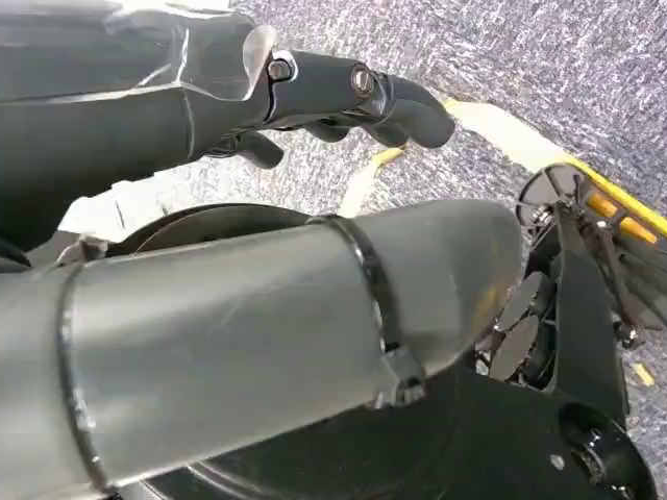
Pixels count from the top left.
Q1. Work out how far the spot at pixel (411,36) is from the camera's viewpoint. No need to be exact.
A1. 24 inches

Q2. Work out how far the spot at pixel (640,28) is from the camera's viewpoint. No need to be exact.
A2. 16 inches

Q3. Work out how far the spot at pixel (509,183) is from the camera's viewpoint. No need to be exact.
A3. 21 inches

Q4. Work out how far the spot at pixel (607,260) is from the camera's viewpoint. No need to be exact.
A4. 15 inches

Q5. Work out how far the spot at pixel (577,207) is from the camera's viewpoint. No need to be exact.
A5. 18 inches

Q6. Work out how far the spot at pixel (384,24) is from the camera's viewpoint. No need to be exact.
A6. 25 inches

